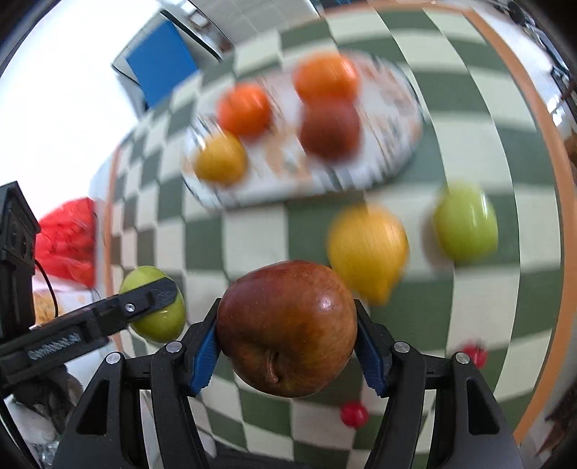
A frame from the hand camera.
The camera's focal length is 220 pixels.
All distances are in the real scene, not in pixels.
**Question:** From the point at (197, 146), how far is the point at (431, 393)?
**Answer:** 40.2 cm.

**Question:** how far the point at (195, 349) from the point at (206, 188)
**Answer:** 21.4 cm.

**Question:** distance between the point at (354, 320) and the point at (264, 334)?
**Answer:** 3.8 cm.

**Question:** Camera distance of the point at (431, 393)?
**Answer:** 14.9 cm.

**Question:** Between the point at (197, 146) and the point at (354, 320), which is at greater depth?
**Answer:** The point at (197, 146).

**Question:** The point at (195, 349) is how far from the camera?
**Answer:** 7.3 cm.

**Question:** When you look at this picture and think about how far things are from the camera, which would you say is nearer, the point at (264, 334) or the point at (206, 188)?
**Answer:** The point at (264, 334).

